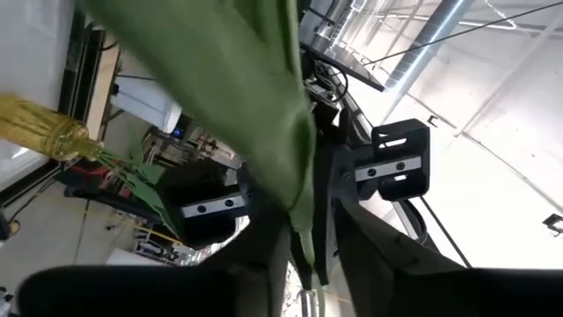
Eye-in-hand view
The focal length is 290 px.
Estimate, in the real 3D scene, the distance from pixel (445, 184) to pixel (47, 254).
Roughly 412.4 cm.
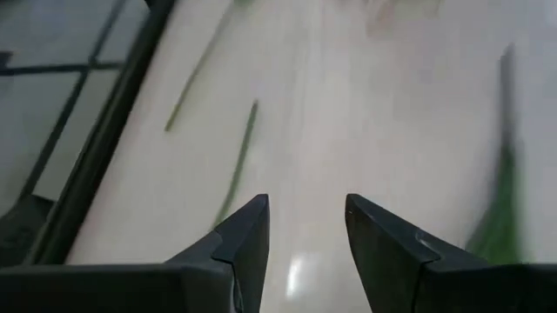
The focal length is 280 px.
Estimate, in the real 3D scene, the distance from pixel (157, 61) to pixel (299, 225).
Roughly 24.6 cm.
